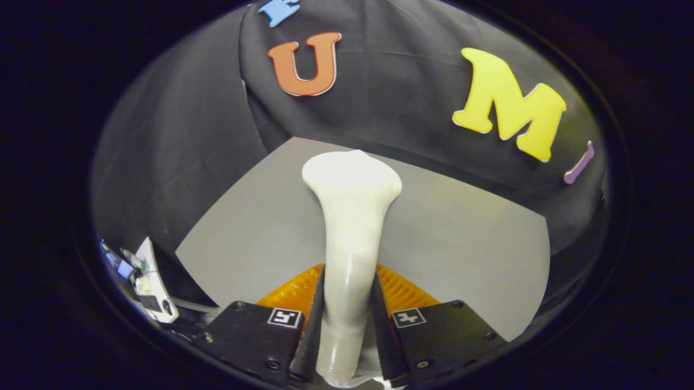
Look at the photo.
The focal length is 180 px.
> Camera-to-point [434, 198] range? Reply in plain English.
About 23.5 centimeters from the camera.
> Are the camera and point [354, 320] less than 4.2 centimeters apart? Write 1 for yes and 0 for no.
0
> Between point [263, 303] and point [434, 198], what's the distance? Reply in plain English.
Straight line: 24.6 centimeters.
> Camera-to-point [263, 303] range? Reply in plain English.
Point [263, 303] sits about 7.4 centimeters away.
